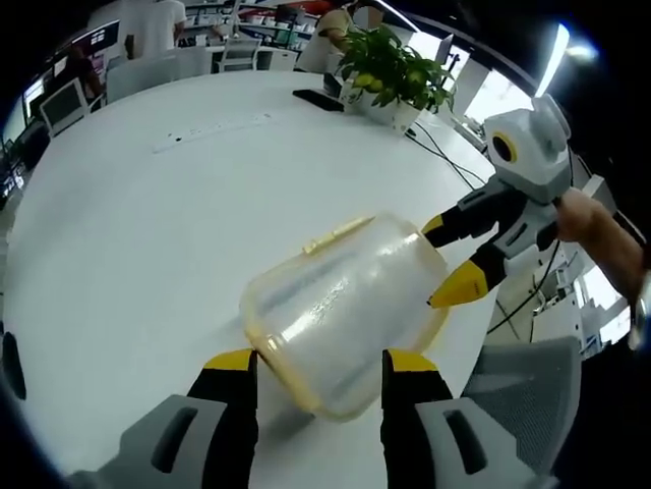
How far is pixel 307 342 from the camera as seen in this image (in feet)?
0.367

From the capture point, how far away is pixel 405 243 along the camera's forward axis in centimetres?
17.2

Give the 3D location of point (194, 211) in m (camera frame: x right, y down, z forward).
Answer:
(-0.153, -0.048, 0.221)

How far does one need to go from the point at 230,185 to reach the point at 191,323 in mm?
182

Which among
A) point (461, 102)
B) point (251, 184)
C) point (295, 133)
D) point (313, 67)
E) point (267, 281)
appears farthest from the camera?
point (461, 102)

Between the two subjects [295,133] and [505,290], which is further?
[505,290]

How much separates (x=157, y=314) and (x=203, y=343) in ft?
0.181

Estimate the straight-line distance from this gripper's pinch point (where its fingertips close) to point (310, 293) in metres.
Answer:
0.026

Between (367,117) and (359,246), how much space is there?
62.3cm

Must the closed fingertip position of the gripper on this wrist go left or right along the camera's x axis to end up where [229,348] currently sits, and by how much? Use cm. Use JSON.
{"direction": "left", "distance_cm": 7.8}

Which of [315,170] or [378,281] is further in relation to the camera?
[315,170]

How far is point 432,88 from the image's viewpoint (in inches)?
16.93

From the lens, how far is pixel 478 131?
2.389 m

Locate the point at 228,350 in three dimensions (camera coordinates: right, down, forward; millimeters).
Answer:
(-81, 85, 158)

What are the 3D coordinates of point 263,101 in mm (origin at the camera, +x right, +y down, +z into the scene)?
(-159, -404, 461)

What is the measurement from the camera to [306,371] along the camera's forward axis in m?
0.104

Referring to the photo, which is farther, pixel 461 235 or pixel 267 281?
pixel 461 235

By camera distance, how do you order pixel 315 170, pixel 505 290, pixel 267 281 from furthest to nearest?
1. pixel 505 290
2. pixel 315 170
3. pixel 267 281

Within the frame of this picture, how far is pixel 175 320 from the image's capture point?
0.506 feet

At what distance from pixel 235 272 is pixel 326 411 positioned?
152mm

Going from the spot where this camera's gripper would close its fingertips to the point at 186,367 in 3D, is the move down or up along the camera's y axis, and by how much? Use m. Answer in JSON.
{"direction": "down", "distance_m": 0.047}

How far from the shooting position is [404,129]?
56.2 centimetres

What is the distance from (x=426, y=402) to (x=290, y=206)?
253mm

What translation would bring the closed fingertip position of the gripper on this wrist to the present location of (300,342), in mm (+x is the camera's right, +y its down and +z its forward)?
(-10, -1, -14)

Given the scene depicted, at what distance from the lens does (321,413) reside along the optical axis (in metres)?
0.096

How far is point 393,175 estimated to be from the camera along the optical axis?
0.401 m

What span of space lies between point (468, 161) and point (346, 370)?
1069 millimetres
